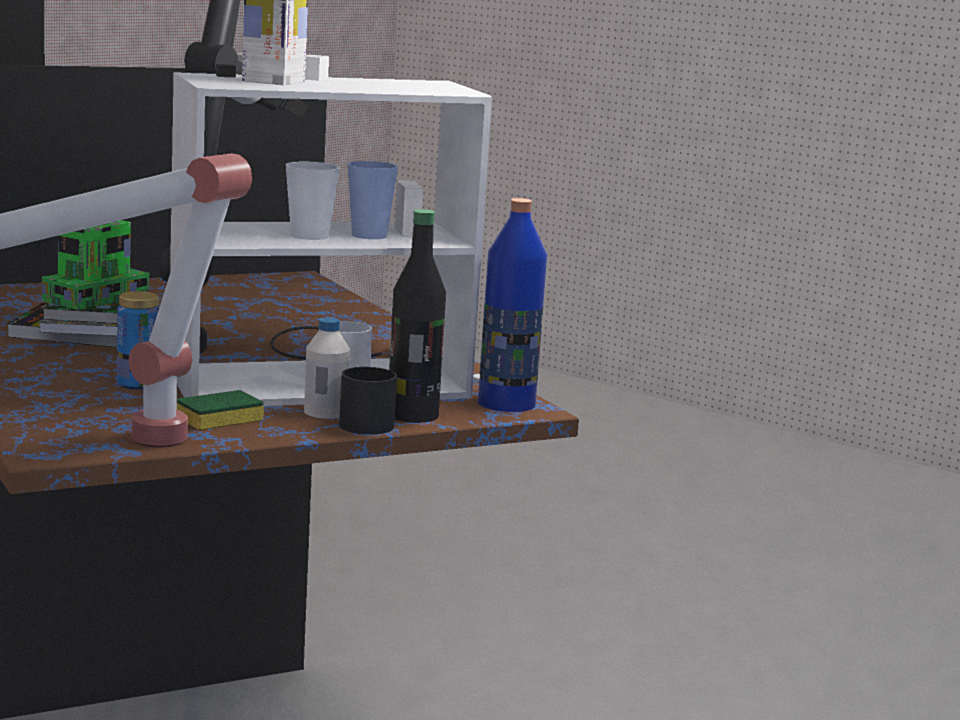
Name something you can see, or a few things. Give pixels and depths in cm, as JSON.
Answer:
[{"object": "jar", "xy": [133, 330], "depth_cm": 240.6}, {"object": "bottle", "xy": [418, 328], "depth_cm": 233.1}]

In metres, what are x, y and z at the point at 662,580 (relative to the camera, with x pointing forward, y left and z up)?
(4.164, -0.461, -0.557)

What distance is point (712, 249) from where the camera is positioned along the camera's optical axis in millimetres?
5558

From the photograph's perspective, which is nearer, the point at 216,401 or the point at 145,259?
the point at 216,401

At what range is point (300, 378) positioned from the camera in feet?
8.25

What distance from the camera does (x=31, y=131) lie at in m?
2.98

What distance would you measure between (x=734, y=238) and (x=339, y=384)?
3.35m

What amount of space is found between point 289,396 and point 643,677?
1503mm

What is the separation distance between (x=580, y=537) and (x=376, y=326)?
1670 millimetres

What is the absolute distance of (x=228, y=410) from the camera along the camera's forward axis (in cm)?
228.9

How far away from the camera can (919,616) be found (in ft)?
13.28

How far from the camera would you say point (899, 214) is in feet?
16.86

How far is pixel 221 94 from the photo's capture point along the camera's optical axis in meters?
2.26

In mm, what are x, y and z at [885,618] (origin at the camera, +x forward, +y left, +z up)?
(4021, -990, -631)

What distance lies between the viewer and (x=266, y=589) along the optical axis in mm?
3451

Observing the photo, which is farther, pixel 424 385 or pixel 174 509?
pixel 174 509

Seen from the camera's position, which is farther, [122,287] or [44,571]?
[44,571]

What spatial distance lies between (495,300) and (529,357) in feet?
0.33
